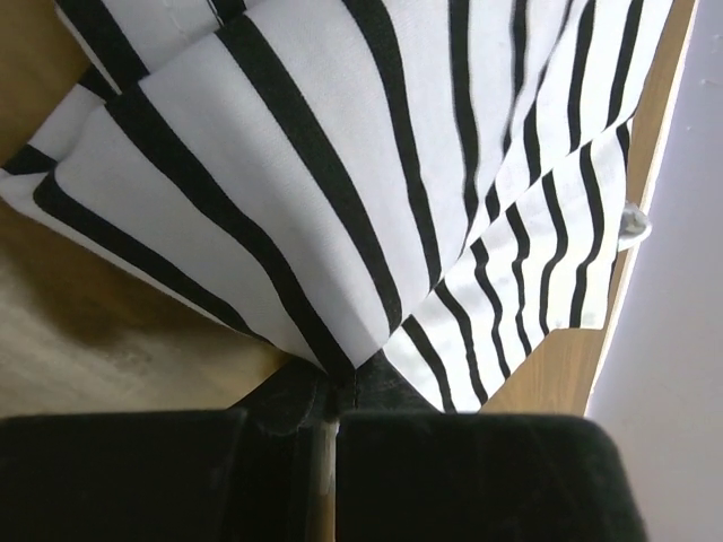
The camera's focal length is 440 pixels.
Q: How much distance lies between the spot at (x=270, y=253) and the spot at (x=580, y=156), point to point?
[A] 34 millimetres [B] 83 millimetres [C] 53 millimetres [D] 129 millimetres
A: D
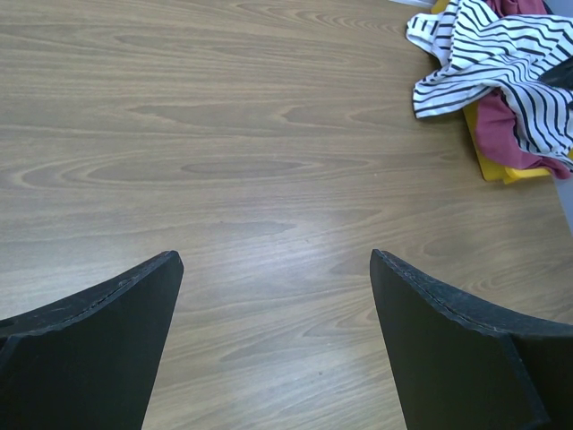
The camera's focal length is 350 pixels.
Q: How much distance lies between the spot at (x=138, y=106) and the spot at (x=465, y=26), point to point?
[A] 1896 millimetres [B] 992 millimetres [C] 3626 millimetres [D] 519 millimetres
A: D
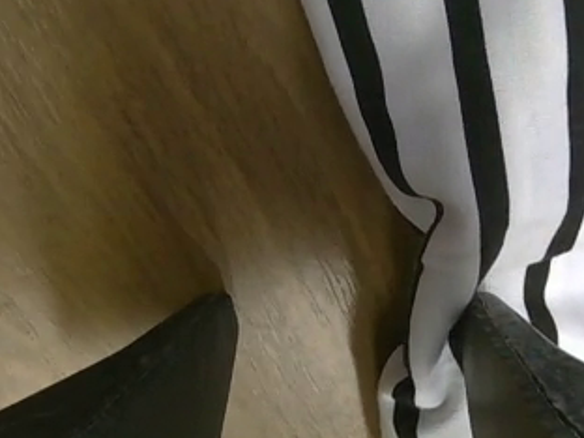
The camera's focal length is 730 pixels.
Q: How much distance lies between the spot at (x=322, y=437) and the spot at (x=446, y=195), point to point?
[A] 123 millimetres [B] 382 millimetres [C] 217 millimetres [D] 70 millimetres
A: D
